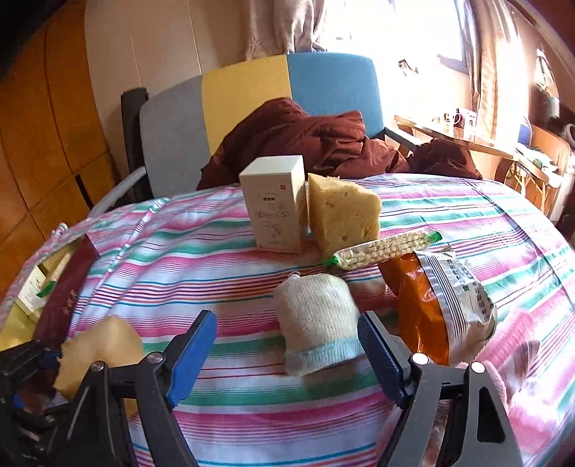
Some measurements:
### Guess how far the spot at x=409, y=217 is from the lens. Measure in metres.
0.271 metres.

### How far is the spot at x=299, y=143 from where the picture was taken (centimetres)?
31.6 centimetres.

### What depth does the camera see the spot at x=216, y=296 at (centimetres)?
21.1 centimetres.

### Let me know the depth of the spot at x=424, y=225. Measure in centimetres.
25.5 centimetres.

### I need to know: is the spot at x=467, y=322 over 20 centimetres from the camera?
No.

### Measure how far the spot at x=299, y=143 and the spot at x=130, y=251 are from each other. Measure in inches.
12.4 inches.

